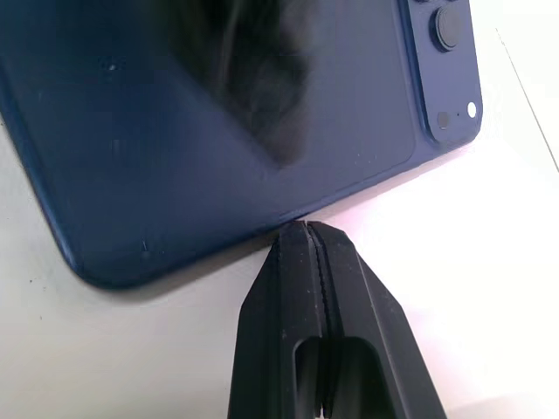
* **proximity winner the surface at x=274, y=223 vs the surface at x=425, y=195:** the surface at x=274, y=223
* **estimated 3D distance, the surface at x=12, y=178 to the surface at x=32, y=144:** 14 mm
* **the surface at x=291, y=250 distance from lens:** 74 mm
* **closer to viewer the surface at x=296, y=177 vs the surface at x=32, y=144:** the surface at x=32, y=144
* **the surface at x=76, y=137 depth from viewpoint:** 73 mm
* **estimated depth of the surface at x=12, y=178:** 78 mm
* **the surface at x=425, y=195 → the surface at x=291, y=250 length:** 94 mm
